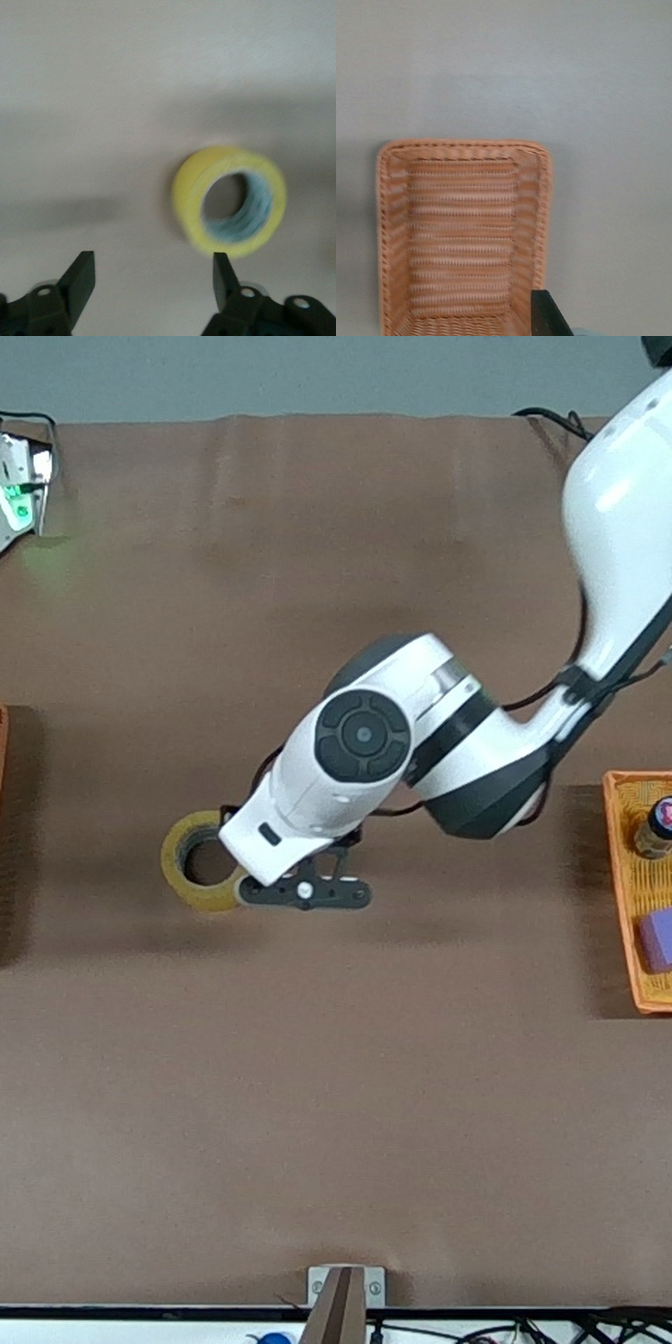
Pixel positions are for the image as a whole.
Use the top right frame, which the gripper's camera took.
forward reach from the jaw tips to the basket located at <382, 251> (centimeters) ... 33
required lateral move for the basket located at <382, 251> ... left
